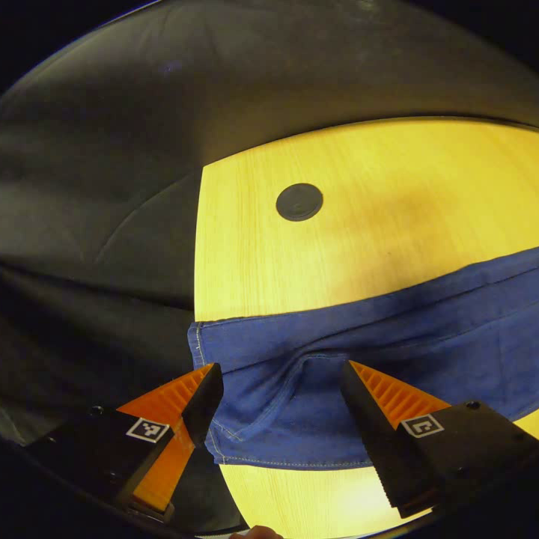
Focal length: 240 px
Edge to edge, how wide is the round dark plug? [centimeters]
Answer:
5.9 cm
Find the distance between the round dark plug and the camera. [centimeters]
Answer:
27.8 cm
